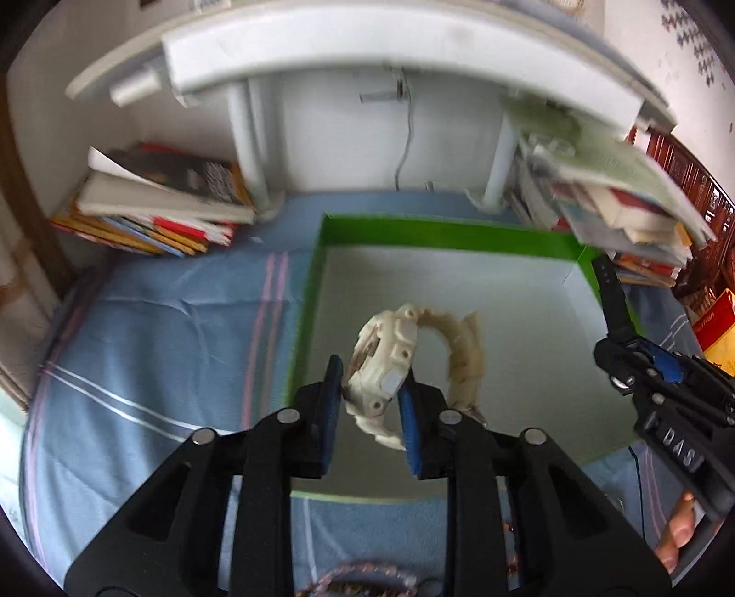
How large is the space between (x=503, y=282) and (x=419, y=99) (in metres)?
0.28

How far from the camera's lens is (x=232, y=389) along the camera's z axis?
201 millimetres

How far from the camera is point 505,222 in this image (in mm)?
371

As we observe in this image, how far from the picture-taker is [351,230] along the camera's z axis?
0.24 meters

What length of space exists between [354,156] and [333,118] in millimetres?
70

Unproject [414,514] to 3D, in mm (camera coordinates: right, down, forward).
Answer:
(32, 150, 144)

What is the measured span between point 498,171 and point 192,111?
1.496 feet

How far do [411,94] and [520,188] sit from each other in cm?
22.5

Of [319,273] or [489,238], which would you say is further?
[489,238]

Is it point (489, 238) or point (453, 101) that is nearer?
point (489, 238)

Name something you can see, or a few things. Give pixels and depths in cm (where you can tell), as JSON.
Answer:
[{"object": "white shelf", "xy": [367, 51]}, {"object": "open green box", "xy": [440, 233], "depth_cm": 23.8}, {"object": "cream watch", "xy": [381, 357], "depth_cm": 9.7}, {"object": "blue striped cloth", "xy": [161, 348], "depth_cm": 21.8}]

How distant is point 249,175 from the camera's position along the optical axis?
322mm

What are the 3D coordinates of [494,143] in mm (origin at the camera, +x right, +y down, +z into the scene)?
(203, -236, 371)

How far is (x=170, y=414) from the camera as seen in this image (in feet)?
0.58

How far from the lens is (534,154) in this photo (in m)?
0.17

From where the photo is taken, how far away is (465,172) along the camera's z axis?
419 millimetres

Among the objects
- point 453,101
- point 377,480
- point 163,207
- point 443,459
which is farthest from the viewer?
point 453,101

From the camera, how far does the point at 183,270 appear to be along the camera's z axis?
27.8 centimetres
